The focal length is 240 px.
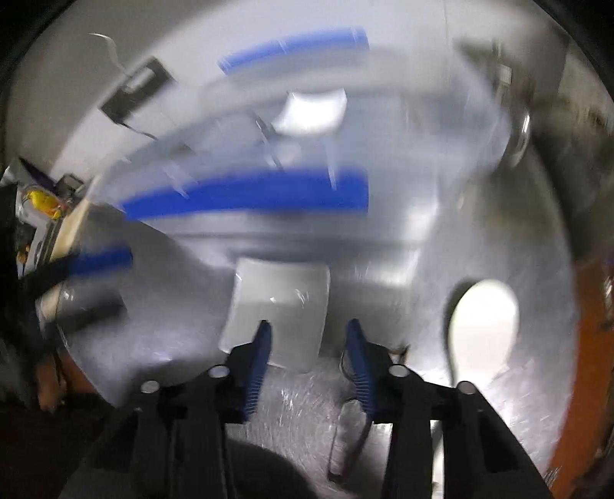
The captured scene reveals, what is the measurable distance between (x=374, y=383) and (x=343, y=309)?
122 mm

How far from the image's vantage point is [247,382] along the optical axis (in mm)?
74

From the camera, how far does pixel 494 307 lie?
15.5 cm

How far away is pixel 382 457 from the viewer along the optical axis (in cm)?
14.4

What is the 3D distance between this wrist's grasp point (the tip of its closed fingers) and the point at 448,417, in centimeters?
8.9

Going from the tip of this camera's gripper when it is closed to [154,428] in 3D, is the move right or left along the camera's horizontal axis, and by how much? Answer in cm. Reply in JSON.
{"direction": "left", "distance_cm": 4.3}

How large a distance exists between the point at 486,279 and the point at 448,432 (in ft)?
0.57

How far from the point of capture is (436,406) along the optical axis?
0.06 m

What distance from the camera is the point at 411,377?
71mm

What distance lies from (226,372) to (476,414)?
8.6cm

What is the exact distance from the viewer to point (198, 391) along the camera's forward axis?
63mm

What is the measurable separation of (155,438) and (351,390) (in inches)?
6.50

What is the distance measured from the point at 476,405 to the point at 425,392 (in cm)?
1.9

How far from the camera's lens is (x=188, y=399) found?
0.06 m

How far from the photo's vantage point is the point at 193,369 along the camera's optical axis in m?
0.21

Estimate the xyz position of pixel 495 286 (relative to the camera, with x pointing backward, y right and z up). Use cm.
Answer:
(-15.9, 17.0, -2.2)

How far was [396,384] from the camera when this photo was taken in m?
0.07

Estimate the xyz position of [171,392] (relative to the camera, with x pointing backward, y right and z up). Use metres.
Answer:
(-0.063, -0.046, -0.045)

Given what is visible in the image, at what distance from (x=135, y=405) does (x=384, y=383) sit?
85mm

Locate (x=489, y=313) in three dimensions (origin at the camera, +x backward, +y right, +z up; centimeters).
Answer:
(-15.6, 16.0, -4.6)
